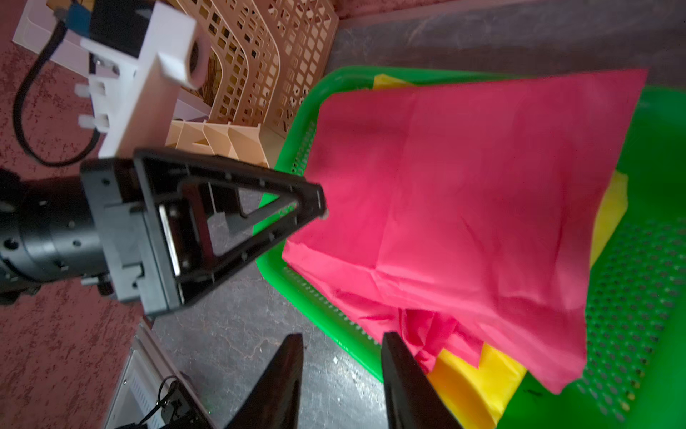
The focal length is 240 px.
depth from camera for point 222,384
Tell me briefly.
The distance between the lens and point 222,384 is 0.436m.
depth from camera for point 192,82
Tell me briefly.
The distance between the lens and point 192,82 is 0.148m.
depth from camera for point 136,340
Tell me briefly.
The distance between the lens and point 136,340 is 0.606m.
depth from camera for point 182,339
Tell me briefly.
The distance between the lens and point 182,339 is 0.518m.
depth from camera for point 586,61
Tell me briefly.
The distance between the lens and point 586,61 is 0.262m.
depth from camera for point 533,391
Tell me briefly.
The distance between the lens and point 533,391 is 0.196m.
